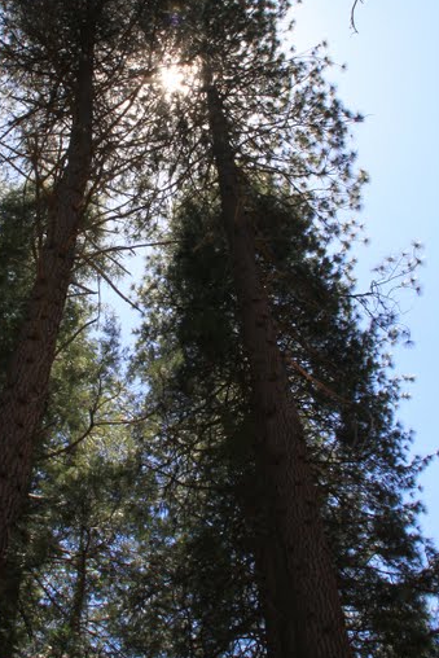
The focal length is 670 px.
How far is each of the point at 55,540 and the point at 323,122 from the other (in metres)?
6.79

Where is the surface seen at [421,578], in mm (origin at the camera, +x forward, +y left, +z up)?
(8261, -2204, -2719)

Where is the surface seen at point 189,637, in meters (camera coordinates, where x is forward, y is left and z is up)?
(7.88, 0.37, -3.34)

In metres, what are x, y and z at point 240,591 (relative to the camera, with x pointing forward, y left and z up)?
(8.00, -0.19, -2.87)

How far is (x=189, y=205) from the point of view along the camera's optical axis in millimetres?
11174

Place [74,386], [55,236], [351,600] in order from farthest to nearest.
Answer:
[74,386] > [351,600] > [55,236]

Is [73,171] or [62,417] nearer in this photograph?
[73,171]

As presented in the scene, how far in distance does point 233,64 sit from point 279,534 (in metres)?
7.30

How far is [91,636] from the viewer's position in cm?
852

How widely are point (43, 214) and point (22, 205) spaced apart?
2375mm

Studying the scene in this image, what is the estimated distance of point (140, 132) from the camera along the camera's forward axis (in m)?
8.99

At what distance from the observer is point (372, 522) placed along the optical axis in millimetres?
8688

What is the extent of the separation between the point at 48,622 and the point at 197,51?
26.7 ft

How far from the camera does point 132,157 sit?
7.51 m

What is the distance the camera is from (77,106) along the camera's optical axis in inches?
310

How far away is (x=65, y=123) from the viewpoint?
8137 millimetres

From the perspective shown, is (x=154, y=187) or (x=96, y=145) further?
(x=154, y=187)

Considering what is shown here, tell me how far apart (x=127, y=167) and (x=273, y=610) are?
4866 millimetres

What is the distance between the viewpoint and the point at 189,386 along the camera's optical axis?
966cm

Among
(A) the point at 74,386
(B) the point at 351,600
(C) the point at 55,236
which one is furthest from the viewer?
(A) the point at 74,386

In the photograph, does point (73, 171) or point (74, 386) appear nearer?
point (73, 171)

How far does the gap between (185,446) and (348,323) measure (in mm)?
2814

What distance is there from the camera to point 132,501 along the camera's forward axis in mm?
9380
